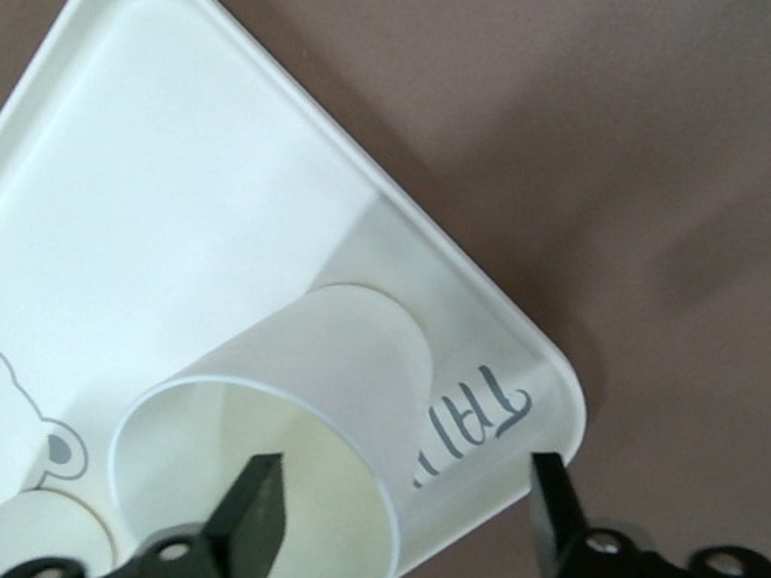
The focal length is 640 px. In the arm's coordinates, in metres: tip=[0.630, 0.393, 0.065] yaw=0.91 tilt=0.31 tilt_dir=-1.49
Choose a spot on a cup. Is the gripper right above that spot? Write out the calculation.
Cup: at (321, 385)
Spot straight below the gripper: (405, 479)
Offset right in the image ≈ -0.018 m
Offset up in the image ≈ 0.030 m
Image right, in the arm's axes = (cos(yaw), sin(yaw)) = (cos(0.91), sin(0.91)) = (0.614, 0.790)
Image up, in the arm's axes = (-sin(yaw), cos(yaw)) = (-0.790, 0.614)
Move = offset right × image right + offset up × image up = -0.018 × (0.614, 0.790) + 0.030 × (-0.790, 0.614) = (-0.035, 0.004) m
Target = tip + move = (0.630, 0.393) + (-0.035, 0.004) = (0.595, 0.397) m
Distance to move = √((-0.035)² + 0.004²) = 0.035 m
Lined up (within 0.02 m)? 0.035 ≥ 0.02, so no
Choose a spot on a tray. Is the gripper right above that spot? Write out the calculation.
Tray: at (159, 190)
Spot straight below the gripper: (405, 479)
Offset right in the image ≈ -0.108 m
Offset up in the image ≈ 0.056 m
Image right, in the arm's axes = (cos(yaw), sin(yaw)) = (cos(0.91), sin(0.91)) = (0.614, 0.790)
Image up, in the arm's axes = (-sin(yaw), cos(yaw)) = (-0.790, 0.614)
Move = offset right × image right + offset up × image up = -0.108 × (0.614, 0.790) + 0.056 × (-0.790, 0.614) = (-0.111, -0.051) m
Target = tip + move = (0.630, 0.393) + (-0.111, -0.051) = (0.519, 0.342) m
Distance to move = √((-0.111)² + (-0.051)²) = 0.122 m
Lined up (within 0.02 m)? 0.122 ≥ 0.02, so no
